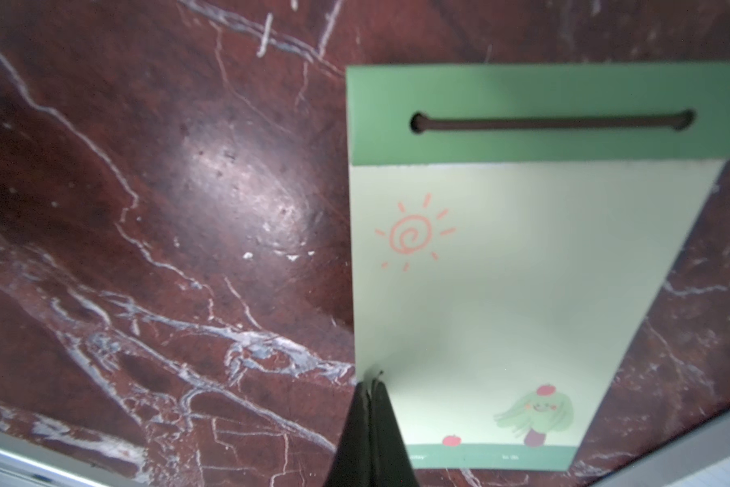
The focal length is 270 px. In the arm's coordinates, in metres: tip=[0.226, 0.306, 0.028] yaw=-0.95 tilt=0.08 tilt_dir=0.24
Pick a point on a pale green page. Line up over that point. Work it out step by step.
Pale green page: at (497, 307)
Where the gripper would land: (368, 352)
Error right in the image ~ 0.038 m
Error up in the image ~ 0.034 m
Image right, in the arm's axes = (cos(yaw), sin(yaw)) = (cos(-0.95), sin(-0.95)) = (0.582, -0.813)
Image up, in the arm's axes = (-sin(yaw), cos(yaw)) = (0.813, 0.582)
Move = error right * image right + error up * image up = 0.038 * (0.582, -0.813) + 0.034 * (0.813, 0.582) = (0.050, -0.011) m
New position = tip + move = (0.226, 0.306) + (0.050, -0.011) = (0.276, 0.295) m
Distance to move = sqrt(0.050**2 + (-0.011)**2) = 0.051 m
Lined up to begin with (within 0.02 m)? 0.051 >= 0.02, so no
